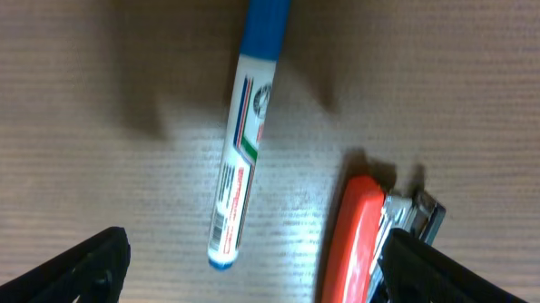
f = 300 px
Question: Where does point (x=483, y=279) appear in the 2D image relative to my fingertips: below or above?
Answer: below

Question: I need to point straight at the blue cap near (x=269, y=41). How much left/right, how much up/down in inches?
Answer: right 0.3, up 2.3

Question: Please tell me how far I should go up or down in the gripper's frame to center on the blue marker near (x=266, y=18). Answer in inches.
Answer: up 2.6

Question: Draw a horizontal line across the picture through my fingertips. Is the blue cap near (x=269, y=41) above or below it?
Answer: above

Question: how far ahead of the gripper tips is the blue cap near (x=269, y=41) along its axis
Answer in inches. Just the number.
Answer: 1.6

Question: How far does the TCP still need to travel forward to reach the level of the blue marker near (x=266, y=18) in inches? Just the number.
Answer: 1.7

